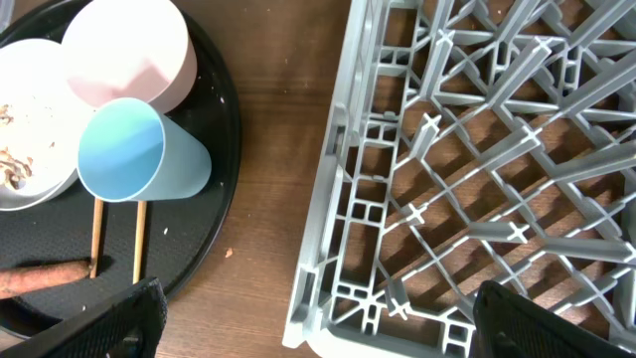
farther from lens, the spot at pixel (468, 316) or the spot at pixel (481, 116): The spot at pixel (481, 116)
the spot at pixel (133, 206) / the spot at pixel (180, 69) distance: 14.3 cm
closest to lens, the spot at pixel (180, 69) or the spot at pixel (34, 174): The spot at pixel (180, 69)
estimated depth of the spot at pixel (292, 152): 29.8 cm
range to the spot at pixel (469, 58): 25.4 cm
